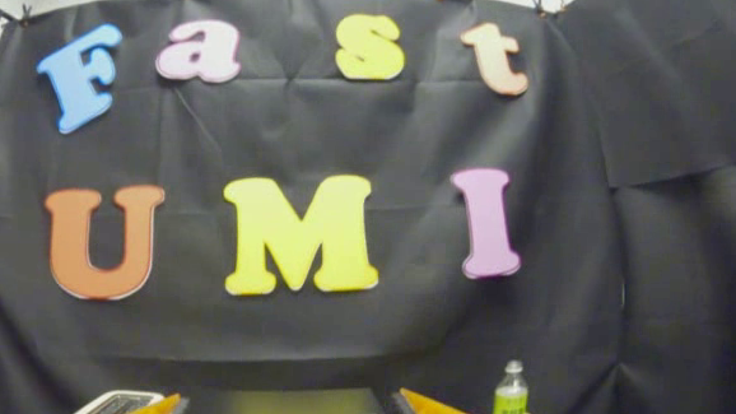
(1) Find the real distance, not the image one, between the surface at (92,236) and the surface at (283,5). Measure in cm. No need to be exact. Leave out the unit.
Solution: 94
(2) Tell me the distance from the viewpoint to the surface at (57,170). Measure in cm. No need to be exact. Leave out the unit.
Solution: 85
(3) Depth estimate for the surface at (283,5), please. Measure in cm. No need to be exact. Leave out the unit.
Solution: 110
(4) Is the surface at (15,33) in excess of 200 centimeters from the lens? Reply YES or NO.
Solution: NO
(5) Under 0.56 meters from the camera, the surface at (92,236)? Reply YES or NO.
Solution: NO
